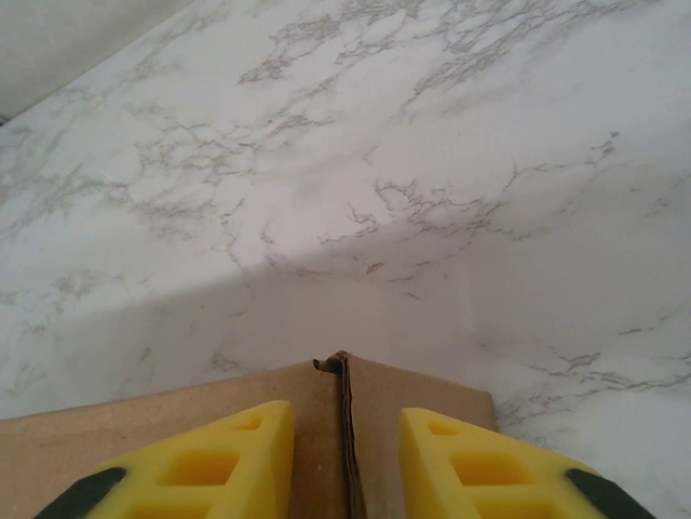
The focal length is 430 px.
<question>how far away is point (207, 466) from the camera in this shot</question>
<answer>~71 millimeters.</answer>
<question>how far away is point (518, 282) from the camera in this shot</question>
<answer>~237 millimeters.</answer>
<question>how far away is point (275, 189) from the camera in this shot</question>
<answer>~351 millimeters.</answer>
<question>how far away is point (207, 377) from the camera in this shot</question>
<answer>~326 millimeters.</answer>
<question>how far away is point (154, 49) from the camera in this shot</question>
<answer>~532 millimeters.</answer>
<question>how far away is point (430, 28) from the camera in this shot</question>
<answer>~323 millimeters.</answer>
